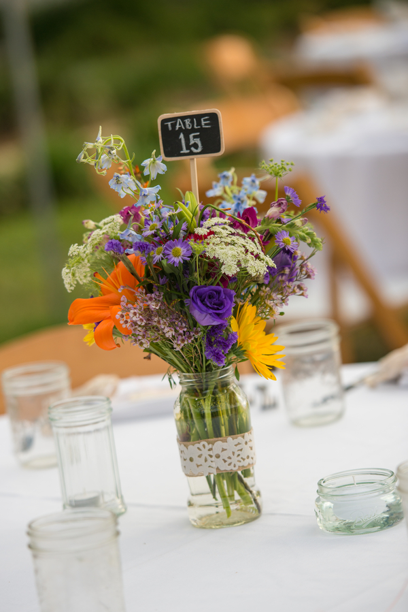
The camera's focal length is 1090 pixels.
distance from camera to the wooden stake? About 1.081 meters
distance from camera to the surface at column 152, row 507? About 1.163 meters
distance from camera to the glass mason jar located at column 217, row 450? About 1.052 meters
distance from camera to the lace ribbon on jar located at column 217, row 455? About 1.052 meters
distance from camera to the flower bouquet? About 0.980 meters
distance from camera to the glass votive holder located at column 86, row 453? About 1.133 meters
